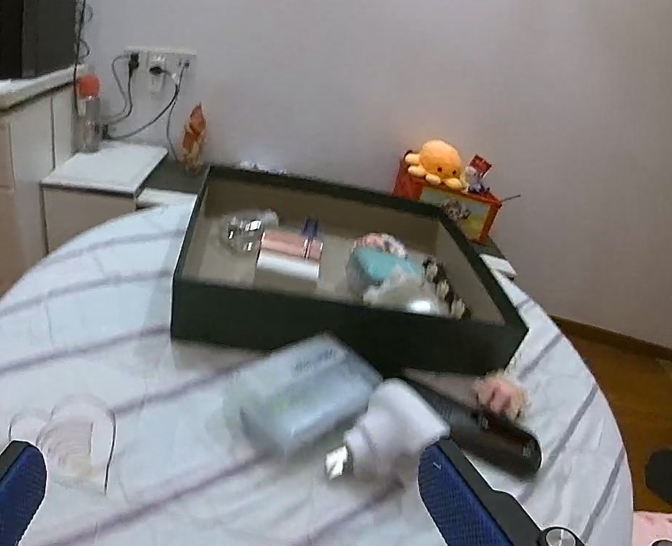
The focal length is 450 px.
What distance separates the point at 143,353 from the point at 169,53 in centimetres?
133.1

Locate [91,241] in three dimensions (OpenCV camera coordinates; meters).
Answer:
(-0.228, -0.033, 0.382)

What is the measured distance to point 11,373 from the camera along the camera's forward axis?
0.228 meters

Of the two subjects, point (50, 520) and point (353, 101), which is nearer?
point (50, 520)

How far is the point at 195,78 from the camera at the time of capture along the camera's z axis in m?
1.351

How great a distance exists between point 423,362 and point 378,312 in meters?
0.066

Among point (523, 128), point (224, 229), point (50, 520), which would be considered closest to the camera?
point (50, 520)

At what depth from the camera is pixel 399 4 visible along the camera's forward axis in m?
1.289

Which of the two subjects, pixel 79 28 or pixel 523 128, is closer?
pixel 79 28

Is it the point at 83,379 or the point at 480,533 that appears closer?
the point at 480,533

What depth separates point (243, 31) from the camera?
50.79 inches

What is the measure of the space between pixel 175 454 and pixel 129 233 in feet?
0.855

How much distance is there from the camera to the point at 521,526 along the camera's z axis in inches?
2.94

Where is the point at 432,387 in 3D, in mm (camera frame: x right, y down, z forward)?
(78, 87, 341)

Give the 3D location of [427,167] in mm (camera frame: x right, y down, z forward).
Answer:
(298, -333, 1391)

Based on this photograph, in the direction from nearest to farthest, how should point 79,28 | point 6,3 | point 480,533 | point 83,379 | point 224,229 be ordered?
point 480,533
point 83,379
point 224,229
point 6,3
point 79,28

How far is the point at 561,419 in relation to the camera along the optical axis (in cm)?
34.7

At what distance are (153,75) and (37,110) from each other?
440mm

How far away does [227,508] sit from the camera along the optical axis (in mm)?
207

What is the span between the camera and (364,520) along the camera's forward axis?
0.226m

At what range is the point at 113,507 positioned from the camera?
18.5 centimetres

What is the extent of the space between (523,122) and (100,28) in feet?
4.959
